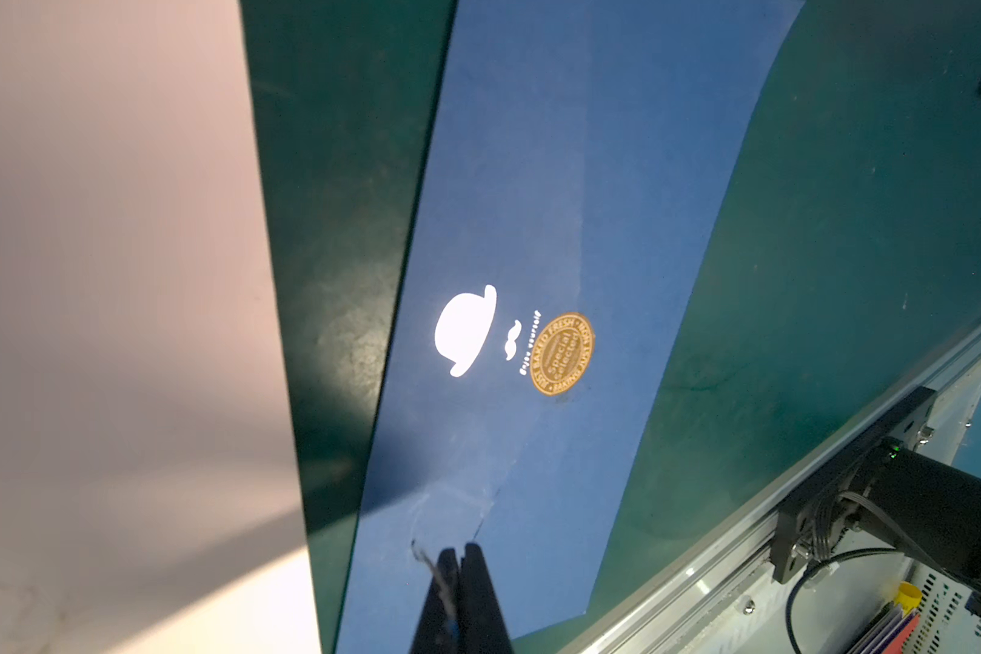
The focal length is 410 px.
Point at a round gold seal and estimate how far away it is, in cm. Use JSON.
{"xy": [562, 349], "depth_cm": 12.8}
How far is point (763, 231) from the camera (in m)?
0.16
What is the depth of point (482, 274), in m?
0.10
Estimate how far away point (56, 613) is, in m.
0.08
